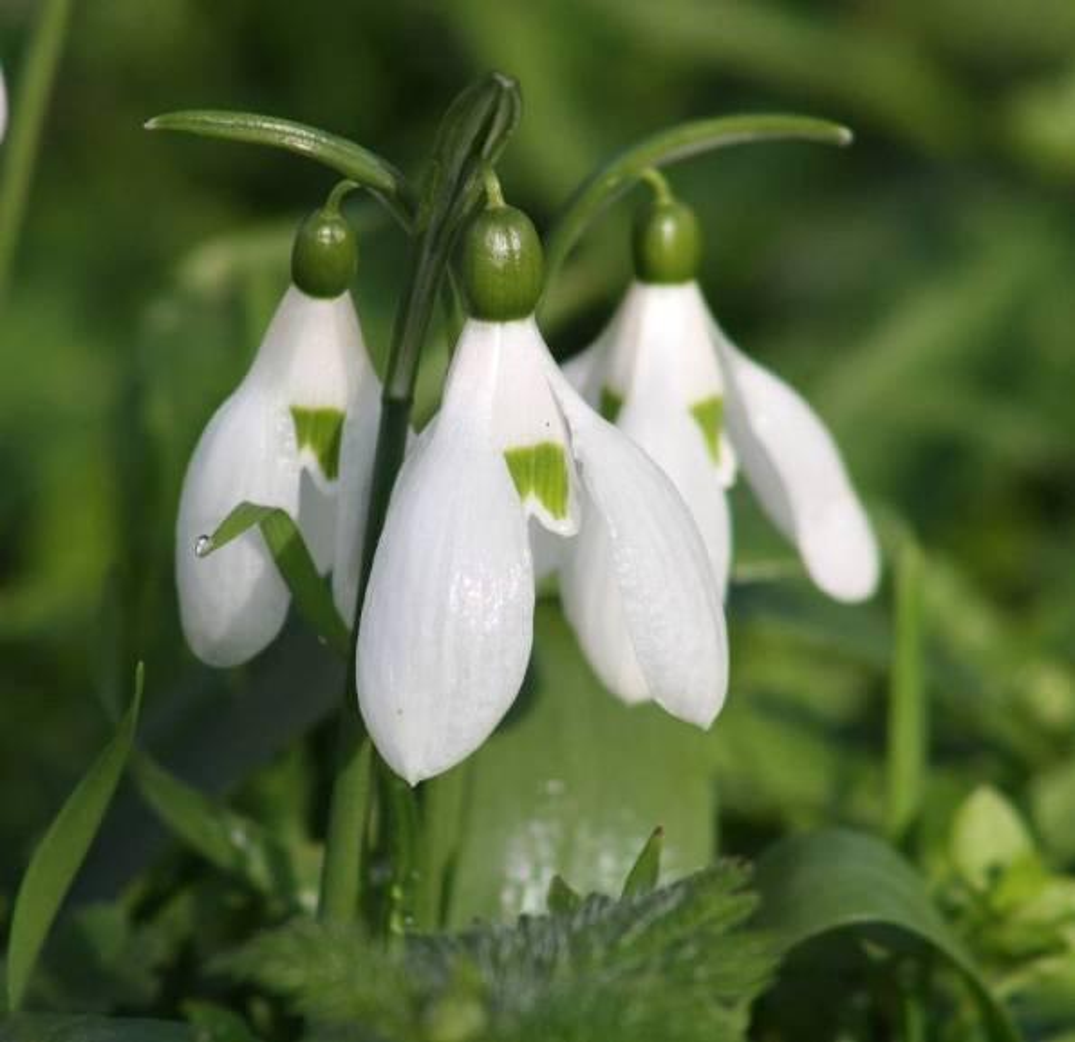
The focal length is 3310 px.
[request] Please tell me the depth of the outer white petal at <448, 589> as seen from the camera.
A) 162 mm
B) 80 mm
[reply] A) 162 mm
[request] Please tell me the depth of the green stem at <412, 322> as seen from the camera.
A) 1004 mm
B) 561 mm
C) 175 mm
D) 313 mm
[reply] C) 175 mm
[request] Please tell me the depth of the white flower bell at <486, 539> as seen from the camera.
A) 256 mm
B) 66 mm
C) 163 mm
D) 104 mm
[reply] C) 163 mm
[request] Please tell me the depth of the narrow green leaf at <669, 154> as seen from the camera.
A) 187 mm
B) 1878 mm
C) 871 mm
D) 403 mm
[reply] A) 187 mm
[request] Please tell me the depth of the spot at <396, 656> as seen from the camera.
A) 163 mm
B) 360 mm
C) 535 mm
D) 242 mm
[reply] A) 163 mm
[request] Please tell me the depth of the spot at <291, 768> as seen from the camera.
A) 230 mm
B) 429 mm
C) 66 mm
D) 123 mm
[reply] A) 230 mm
